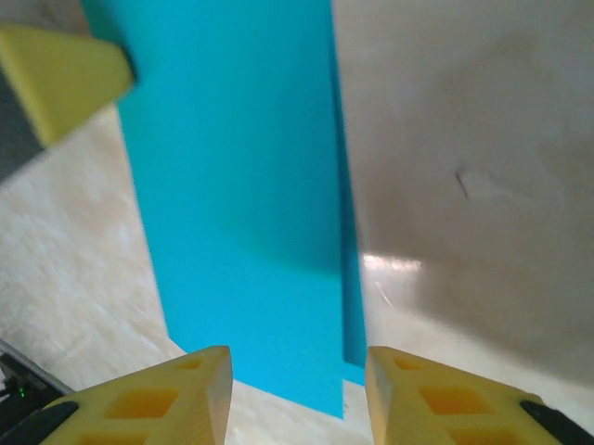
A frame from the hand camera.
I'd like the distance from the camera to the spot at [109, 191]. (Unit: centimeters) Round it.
17
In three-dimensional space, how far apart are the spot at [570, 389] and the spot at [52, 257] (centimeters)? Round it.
28
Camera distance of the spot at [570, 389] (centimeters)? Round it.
9
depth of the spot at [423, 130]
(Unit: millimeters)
85
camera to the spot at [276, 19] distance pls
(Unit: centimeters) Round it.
9
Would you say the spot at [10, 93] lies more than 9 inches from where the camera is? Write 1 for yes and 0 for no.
0
